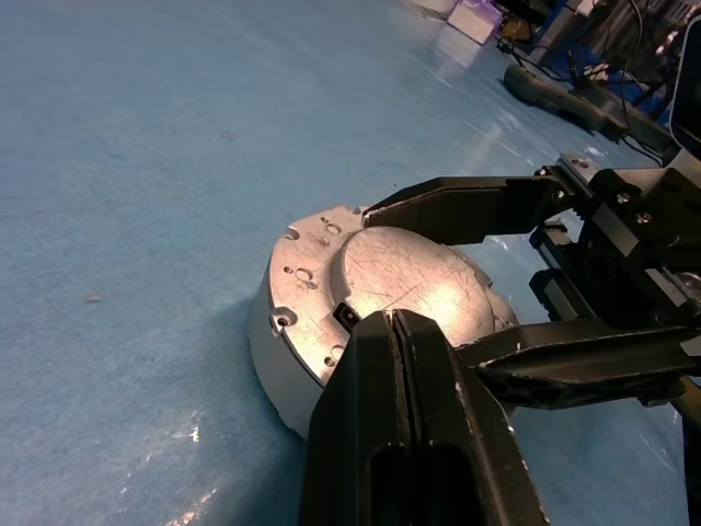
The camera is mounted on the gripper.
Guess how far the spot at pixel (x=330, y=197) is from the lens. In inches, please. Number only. 9.0
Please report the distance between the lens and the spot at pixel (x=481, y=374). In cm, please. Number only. 10.1
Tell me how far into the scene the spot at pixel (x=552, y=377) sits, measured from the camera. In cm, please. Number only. 9.8
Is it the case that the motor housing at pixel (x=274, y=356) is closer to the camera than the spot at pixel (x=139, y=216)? yes
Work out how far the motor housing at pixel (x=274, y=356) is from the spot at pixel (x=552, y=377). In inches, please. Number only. 2.7
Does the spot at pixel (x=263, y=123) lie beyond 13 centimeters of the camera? yes
